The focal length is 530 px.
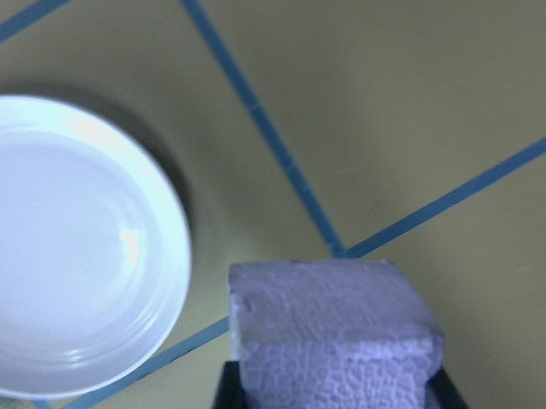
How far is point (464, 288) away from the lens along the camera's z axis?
37.5cm

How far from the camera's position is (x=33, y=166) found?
1.136 ft

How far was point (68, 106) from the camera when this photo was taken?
1.051 ft

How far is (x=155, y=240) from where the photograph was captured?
1.166 ft

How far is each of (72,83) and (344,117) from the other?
0.18m

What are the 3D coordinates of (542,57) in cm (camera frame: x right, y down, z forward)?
(18.0, -9.9, 34.4)

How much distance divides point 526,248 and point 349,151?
14.7 cm

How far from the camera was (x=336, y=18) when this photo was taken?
33.5 centimetres

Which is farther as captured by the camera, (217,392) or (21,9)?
(21,9)

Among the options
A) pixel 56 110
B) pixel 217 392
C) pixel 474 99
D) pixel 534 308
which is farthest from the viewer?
pixel 534 308

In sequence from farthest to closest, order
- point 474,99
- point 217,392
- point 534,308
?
point 534,308 → point 474,99 → point 217,392

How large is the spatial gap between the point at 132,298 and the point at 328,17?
22.9cm

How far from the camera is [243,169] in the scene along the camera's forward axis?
354 mm

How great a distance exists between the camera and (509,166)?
35.8cm

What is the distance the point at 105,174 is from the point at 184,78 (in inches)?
3.21

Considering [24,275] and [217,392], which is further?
[24,275]

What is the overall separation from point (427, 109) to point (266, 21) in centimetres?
12.1

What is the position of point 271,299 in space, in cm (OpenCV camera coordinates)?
(0.0, 2.8, 15.5)

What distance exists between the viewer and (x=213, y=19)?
334 millimetres

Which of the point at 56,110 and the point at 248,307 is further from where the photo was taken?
the point at 56,110

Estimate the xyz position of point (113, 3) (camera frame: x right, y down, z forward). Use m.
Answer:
(-0.100, -0.126, 0.331)

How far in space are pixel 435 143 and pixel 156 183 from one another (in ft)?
0.61

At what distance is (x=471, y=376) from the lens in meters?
0.39
